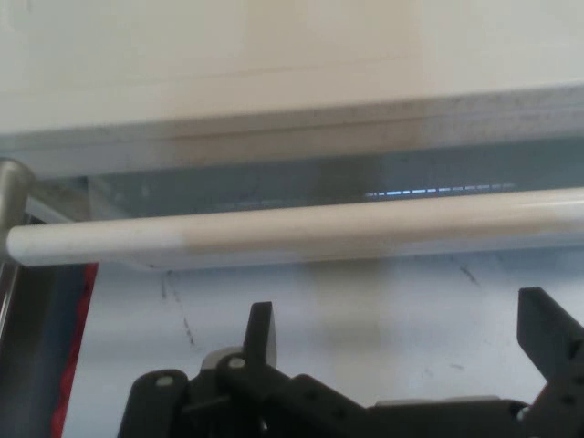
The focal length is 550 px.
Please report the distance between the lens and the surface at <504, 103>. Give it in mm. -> Its depth is about 245 millimetres.
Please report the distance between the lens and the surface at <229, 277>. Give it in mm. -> Its depth is about 546 millimetres.
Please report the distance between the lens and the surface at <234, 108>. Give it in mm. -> Its depth is about 248 millimetres.
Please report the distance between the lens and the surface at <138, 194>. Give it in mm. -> Its depth is about 465 millimetres.
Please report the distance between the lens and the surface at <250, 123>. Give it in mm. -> Its depth is about 254 millimetres.
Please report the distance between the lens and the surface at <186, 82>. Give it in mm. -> Its depth is about 255 millimetres.
